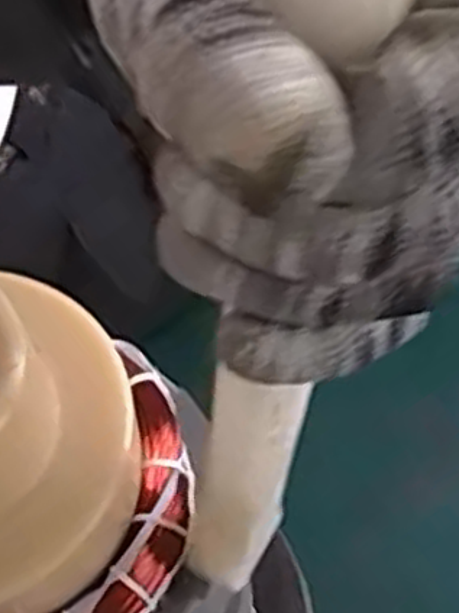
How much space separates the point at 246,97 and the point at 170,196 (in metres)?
0.040

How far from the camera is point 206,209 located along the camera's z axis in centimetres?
16.5

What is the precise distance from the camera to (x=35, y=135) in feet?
1.308

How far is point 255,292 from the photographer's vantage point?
17.9 centimetres

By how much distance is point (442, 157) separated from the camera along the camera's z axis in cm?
15.0

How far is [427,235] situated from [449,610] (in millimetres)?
341

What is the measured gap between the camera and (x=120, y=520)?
0.303 m

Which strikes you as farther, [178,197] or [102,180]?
[102,180]

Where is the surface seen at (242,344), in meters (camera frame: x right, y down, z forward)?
(0.003, 0.007, 0.185)

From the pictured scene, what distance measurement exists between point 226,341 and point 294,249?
3.1cm

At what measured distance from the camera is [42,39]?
0.276m

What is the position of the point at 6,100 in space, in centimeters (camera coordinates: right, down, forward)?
(-8.0, -7.2, 37.2)

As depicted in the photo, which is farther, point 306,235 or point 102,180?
point 102,180

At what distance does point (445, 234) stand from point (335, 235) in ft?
0.060

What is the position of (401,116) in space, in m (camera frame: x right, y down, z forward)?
(0.025, -0.027, 0.145)

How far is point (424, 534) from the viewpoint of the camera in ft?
1.577

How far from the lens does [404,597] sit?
0.460 metres

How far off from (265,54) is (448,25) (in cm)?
2.7

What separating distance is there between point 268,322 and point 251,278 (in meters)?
0.012

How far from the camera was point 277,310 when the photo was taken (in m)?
0.180
